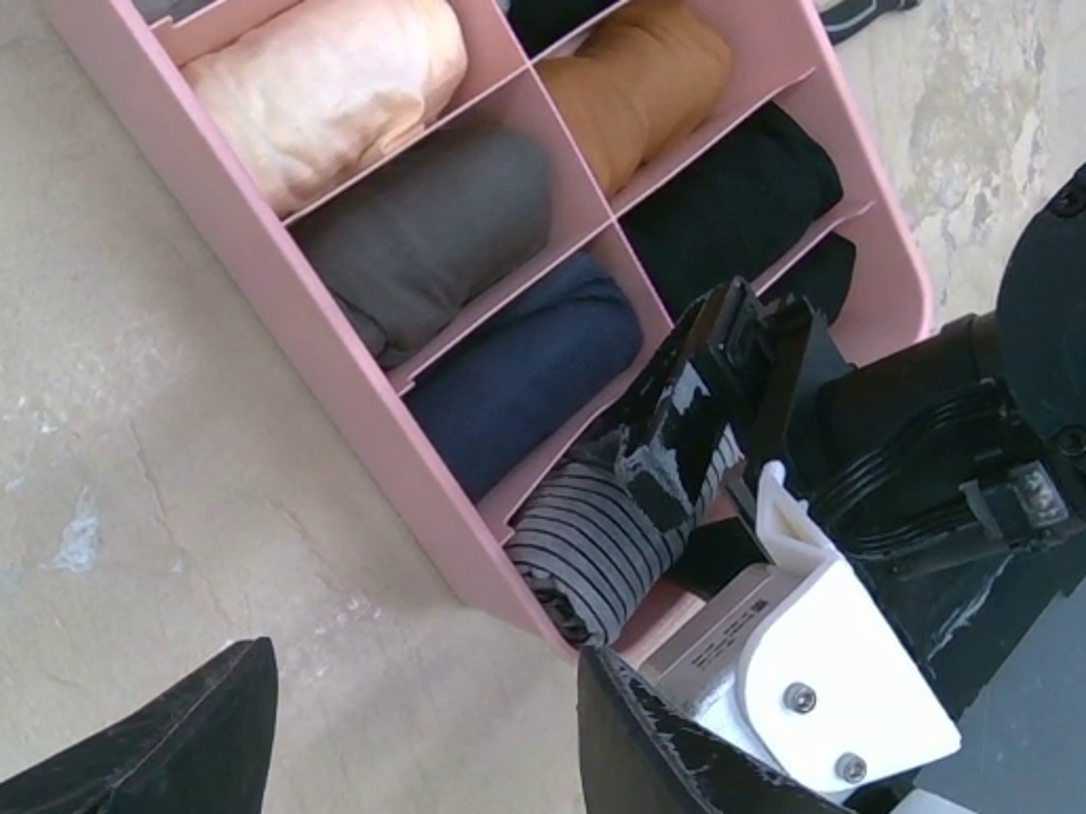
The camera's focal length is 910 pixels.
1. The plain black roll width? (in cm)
5.1 cm.
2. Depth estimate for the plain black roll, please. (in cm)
35.5 cm.
